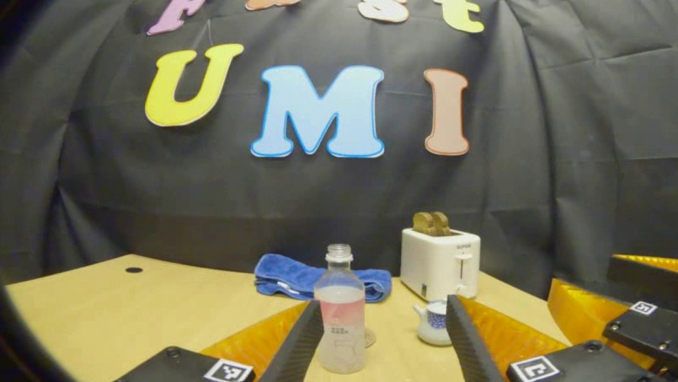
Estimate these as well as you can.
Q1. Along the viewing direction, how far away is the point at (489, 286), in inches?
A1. 23 in

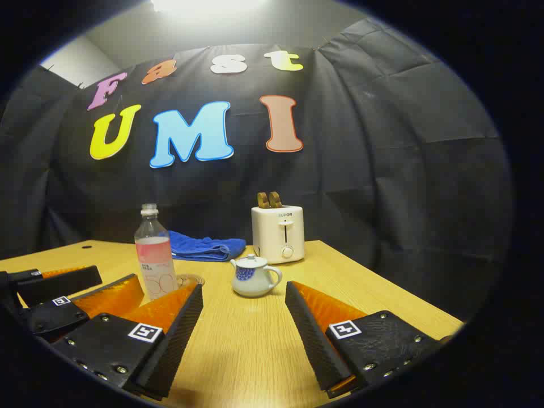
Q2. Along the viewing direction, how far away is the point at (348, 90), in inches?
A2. 22 in

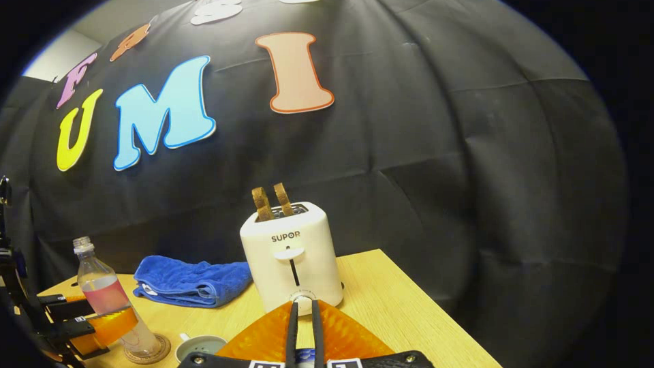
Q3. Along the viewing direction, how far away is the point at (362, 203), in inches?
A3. 20 in

